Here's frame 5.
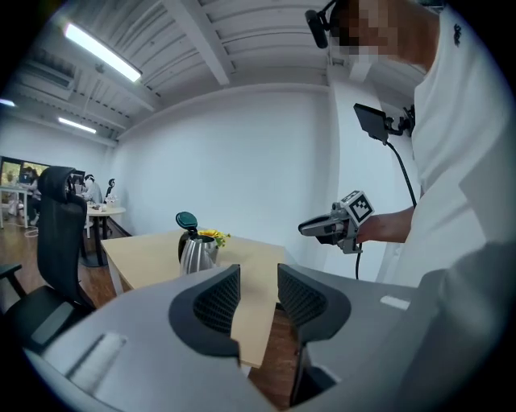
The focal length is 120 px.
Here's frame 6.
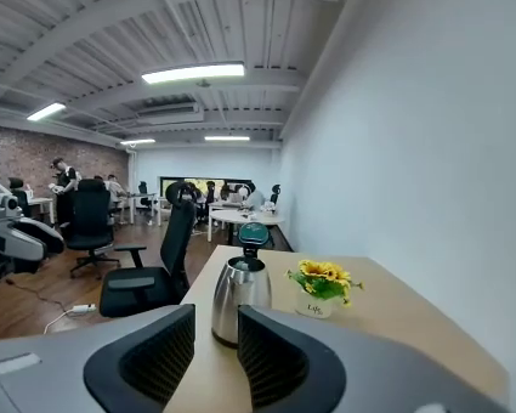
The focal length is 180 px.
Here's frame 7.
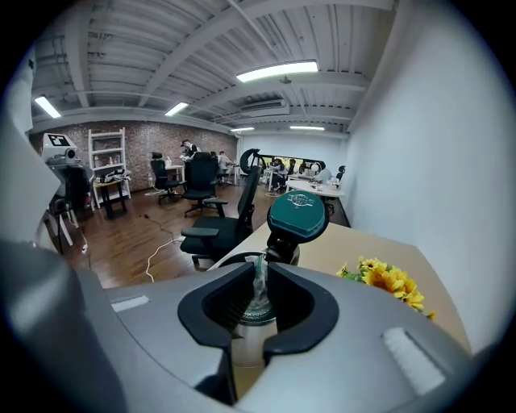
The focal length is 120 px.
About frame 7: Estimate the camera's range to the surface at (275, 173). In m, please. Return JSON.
{"answer_m": 4.623}
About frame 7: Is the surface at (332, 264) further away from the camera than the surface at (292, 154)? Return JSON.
{"answer": false}
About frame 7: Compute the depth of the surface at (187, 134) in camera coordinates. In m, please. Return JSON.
{"answer_m": 4.301}
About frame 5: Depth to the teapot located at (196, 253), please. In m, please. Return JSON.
{"answer_m": 0.360}
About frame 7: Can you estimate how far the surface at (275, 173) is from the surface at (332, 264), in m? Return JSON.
{"answer_m": 4.485}
